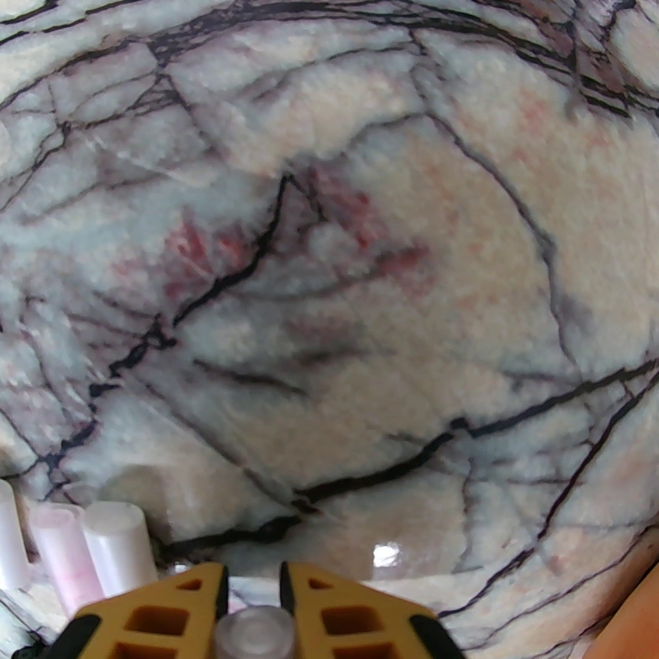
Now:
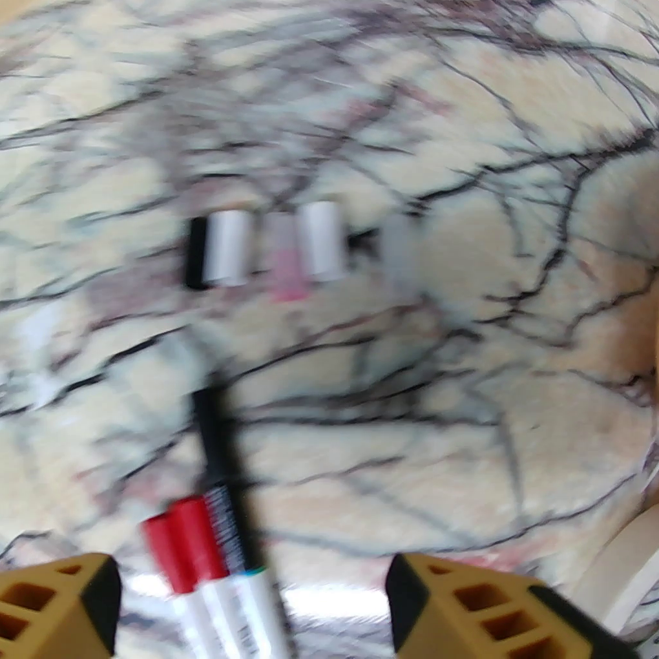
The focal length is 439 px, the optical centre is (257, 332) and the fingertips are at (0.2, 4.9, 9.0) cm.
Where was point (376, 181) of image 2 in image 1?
[216, 451]
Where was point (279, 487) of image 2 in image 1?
out of view
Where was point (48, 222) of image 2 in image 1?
out of view
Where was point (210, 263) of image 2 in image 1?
out of view
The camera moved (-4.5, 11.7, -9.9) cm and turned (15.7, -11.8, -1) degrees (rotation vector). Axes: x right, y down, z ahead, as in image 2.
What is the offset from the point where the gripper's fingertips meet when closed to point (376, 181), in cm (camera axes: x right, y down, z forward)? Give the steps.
Same point in image 1: (216, 451)
Lens distortion: small
Corrected for the turn = (216, 451) rotated by (-15.7, 11.8, 1) degrees = (304, 595)
Disparity in y = 595 - 181 = 414 px
Pixels from centre = 595 - 332 = 263 px
Depth = (focal length × move down - pixels from centre × move ahead) / disparity = (439 × 11.7 - 263 × (-9.9)) / 414 = (5136.3 - (-2603.7)) / 414 = 7740 / 414 = 18.7 cm
Right of the camera ≈ 5.5 cm
Down from the camera ≈ -6.9 cm
From the fingertips = (right, down, depth) - fingertips = (5.5, -6.9, 18.7) - (0.2, 4.9, 9.0) = (5.3, -11.8, 9.7) cm
Would closing now pinch that exact spot? no
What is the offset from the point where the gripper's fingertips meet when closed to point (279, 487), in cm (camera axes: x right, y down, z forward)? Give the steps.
Same point in image 1: out of view, so can't triangulate
Depth ≈ 17.5 cm
Right of the camera ≈ 0.9 cm
Down from the camera ≈ 6.5 cm
From the fingertips = (right, down, depth) - fingertips = (0.9, 6.5, 17.5) - (0.2, 4.9, 9.0) = (0.7, 1.6, 8.5) cm
Would closing now pinch that exact spot? no
